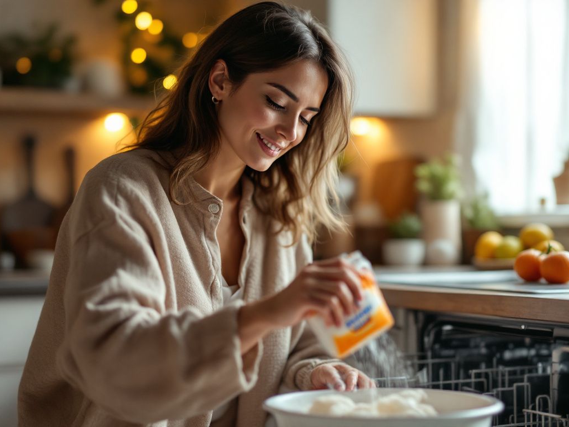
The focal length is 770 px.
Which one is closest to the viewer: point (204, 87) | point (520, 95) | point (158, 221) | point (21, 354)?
point (158, 221)

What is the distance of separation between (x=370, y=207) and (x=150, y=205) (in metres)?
2.05

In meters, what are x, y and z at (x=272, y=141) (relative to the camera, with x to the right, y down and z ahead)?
(-0.02, -0.12, 1.31)

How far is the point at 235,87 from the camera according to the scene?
1.33 metres

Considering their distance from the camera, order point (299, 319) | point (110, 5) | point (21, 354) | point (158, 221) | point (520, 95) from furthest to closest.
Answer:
point (110, 5), point (520, 95), point (21, 354), point (158, 221), point (299, 319)

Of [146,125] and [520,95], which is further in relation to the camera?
[520,95]

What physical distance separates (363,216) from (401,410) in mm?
2279

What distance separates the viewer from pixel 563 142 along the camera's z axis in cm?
262

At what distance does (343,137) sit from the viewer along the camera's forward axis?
4.95 feet

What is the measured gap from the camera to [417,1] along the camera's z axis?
3039mm

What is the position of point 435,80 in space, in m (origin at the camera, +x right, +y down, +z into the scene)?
(0.60, -0.53, 3.08)

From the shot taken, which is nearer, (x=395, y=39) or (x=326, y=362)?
(x=326, y=362)

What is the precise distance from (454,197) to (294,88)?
1683 mm

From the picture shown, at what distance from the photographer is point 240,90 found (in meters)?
1.32

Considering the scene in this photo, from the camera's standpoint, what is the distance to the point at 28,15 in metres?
3.22

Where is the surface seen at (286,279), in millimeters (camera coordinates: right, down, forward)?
(4, 129, 1497)

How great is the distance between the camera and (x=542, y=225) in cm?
249

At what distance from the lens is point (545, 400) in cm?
144

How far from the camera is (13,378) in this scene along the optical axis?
7.60 ft

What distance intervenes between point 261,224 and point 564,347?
0.62 metres

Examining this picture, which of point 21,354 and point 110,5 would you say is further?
point 110,5

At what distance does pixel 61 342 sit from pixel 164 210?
10.4 inches

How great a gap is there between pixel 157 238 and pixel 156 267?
0.31ft
